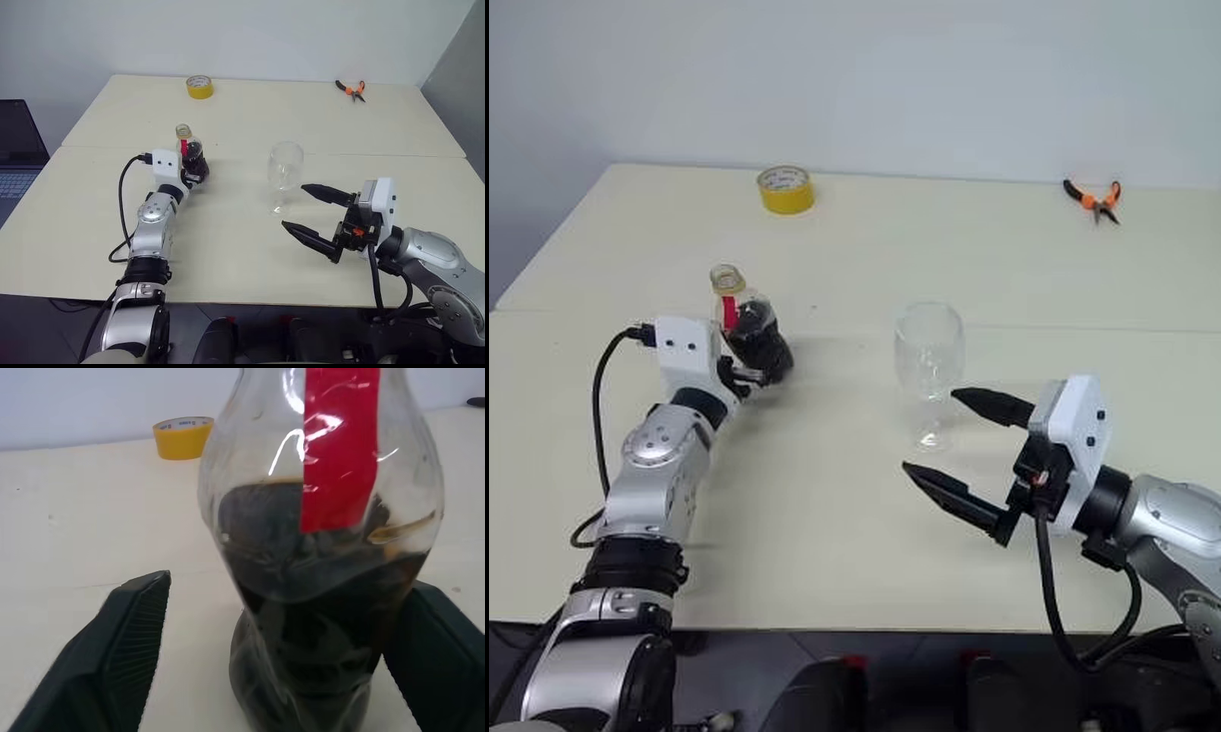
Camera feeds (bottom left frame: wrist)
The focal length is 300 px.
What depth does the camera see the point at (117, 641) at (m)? Looks like 0.063 m.
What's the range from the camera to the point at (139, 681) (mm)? 71 mm, roughly.
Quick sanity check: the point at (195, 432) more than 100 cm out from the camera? No.
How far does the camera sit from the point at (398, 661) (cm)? Approximately 7.9 cm.
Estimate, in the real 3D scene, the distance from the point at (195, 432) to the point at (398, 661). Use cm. Approximately 41.1 cm.
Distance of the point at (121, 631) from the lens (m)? The point at (121, 631) sits about 0.064 m away.
